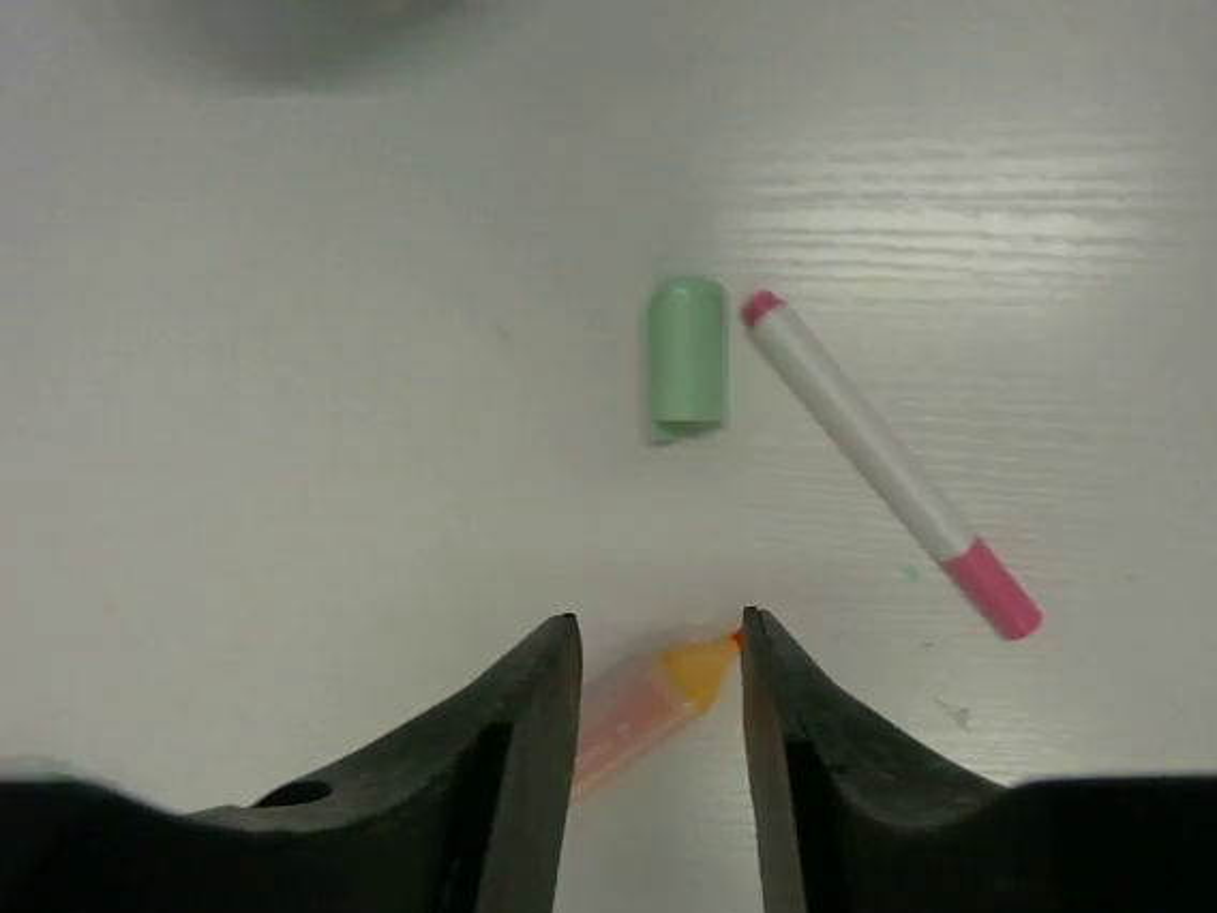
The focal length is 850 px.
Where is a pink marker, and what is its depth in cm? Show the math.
Location: (783, 337)
Endpoints: (750, 298), (1028, 636)
Span in pixels = √((1028 − 750)² + (636 − 298)²) = 438 px
Real span ≈ 12.7 cm
Distance from the camera = focal length × real span / span in pixels = 850 × 12.7 / 438 = 24.6 cm
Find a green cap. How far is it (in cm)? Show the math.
Location: (688, 311)
Endpoints: (686, 277), (686, 436)
Span in pixels = 436 − 277 = 159 px
Real span ≈ 4.5 cm
Distance from the camera = focal length × real span / span in pixels = 850 × 4.5 / 159 = 24.1 cm
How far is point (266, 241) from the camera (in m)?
0.264
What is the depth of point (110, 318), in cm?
27.1
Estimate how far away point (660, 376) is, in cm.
24.0
